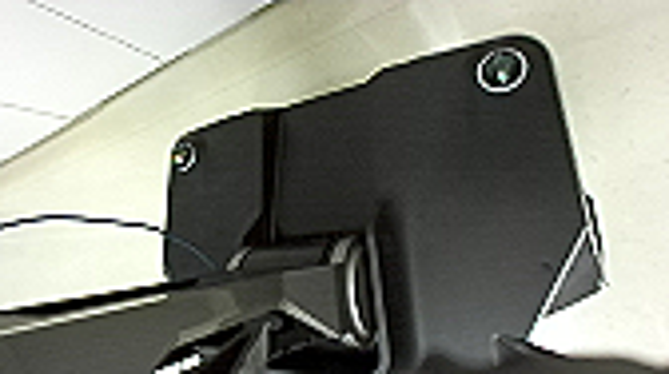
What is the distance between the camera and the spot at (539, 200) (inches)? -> 15.4
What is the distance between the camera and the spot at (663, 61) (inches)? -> 22.6
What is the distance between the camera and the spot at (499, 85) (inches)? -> 16.6
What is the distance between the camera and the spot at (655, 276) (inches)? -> 21.7
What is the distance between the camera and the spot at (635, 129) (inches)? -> 23.0
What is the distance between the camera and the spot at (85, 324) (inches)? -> 7.6
